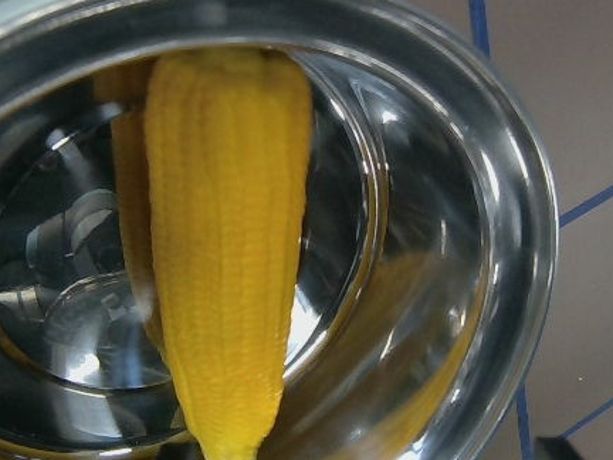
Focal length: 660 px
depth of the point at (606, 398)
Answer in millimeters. approximately 573 mm
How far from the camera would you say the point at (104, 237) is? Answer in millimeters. approximately 253 mm
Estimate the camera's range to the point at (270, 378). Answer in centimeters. approximately 25.2 cm
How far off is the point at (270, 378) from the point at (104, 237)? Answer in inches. approximately 3.3 in
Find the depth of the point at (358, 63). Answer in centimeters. approximately 17.2 cm
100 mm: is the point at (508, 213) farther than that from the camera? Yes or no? yes
